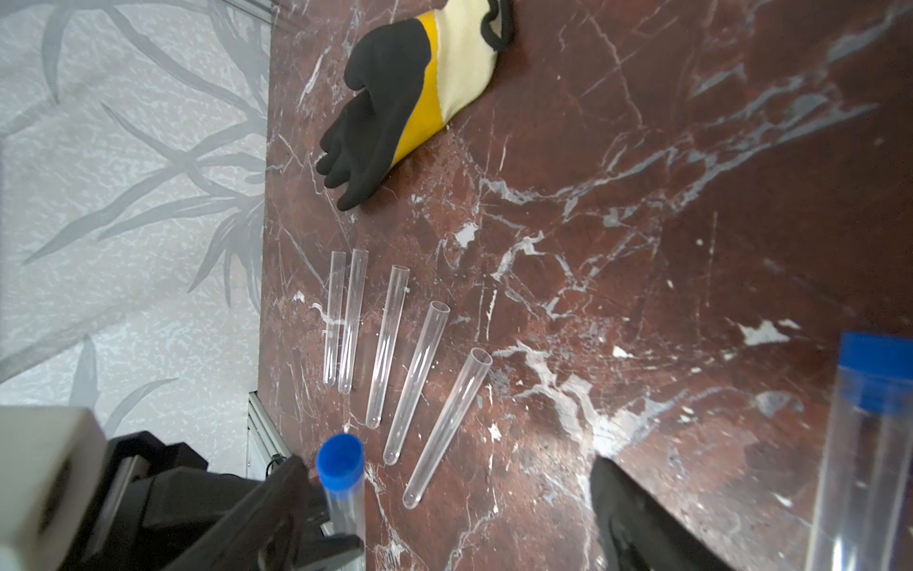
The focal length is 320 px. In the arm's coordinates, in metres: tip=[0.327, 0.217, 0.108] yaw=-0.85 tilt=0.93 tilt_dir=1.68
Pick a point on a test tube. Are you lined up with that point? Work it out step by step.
Test tube: pixel (477, 365)
Going straight down, the gripper lands at: (594, 398)
Gap right in the image: about -0.077 m
Gap up in the image: about 0.003 m
Image right, in the arm's axes = (cos(yaw), sin(yaw)) = (cos(-0.85), sin(-0.85)) = (0.660, -0.751)
Image up, in the arm's axes = (-sin(yaw), cos(yaw)) = (0.751, 0.660)
Move = gap right * image right + gap up * image up = -0.077 * (0.660, -0.751) + 0.003 * (0.751, 0.660) = (-0.049, 0.060) m
Target = tip + move = (0.327, 0.217) + (-0.049, 0.060) = (0.278, 0.277) m
Distance to move = sqrt((-0.049)^2 + 0.060^2) = 0.077 m
Lined up (within 0.02 m)? 0.077 >= 0.02, so no
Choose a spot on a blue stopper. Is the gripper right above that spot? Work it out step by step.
Blue stopper: pixel (340, 457)
Going straight down, the gripper lands at: (594, 398)
Gap right in the image: about -0.035 m
Gap up in the image: about -0.004 m
Image right, in the arm's axes = (cos(yaw), sin(yaw)) = (cos(-0.85), sin(-0.85)) = (0.660, -0.751)
Image up, in the arm's axes = (-sin(yaw), cos(yaw)) = (0.751, 0.660)
Move = gap right * image right + gap up * image up = -0.035 * (0.660, -0.751) + (-0.004) * (0.751, 0.660) = (-0.026, 0.024) m
Target = tip + move = (0.327, 0.217) + (-0.026, 0.024) = (0.301, 0.241) m
Distance to move = sqrt((-0.026)^2 + 0.024^2) = 0.035 m
Lined up (within 0.02 m)? 0.035 >= 0.02, so no
